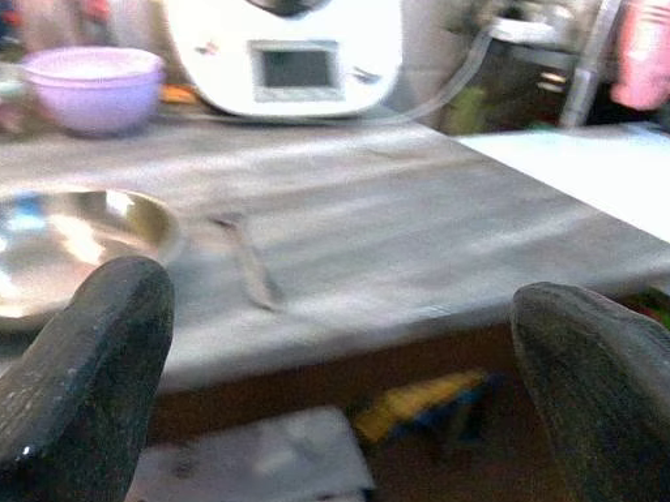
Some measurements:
closer to camera (the spot at x=17, y=176 vs the spot at x=600, y=43): The spot at x=17, y=176
the spot at x=33, y=121 range from camera: 56.7 cm
spatial distance the spot at x=17, y=176 to the spot at x=600, y=43: 70.9 cm
foreground pick, the spot at x=103, y=44 vs the spot at x=132, y=163: The spot at x=132, y=163
